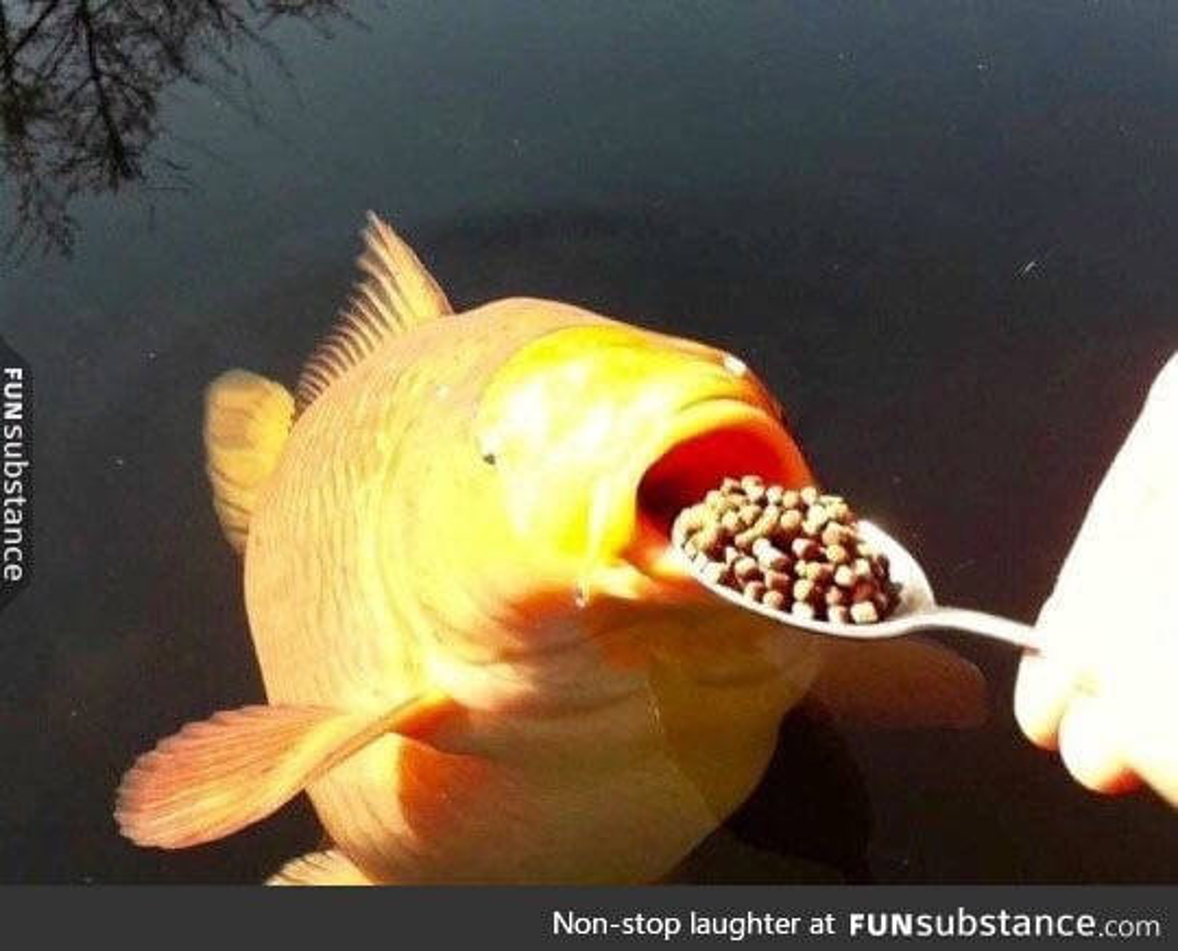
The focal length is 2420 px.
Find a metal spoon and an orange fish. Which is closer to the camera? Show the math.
Metal spoon: at (902, 614), depth ≈ 57.4 cm
Orange fish: at (496, 603), depth ≈ 64.9 cm
Comparison: 57.4 < 64.9
Closer: metal spoon
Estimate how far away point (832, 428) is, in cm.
87.1
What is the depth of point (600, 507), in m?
0.589
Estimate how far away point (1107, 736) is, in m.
0.538
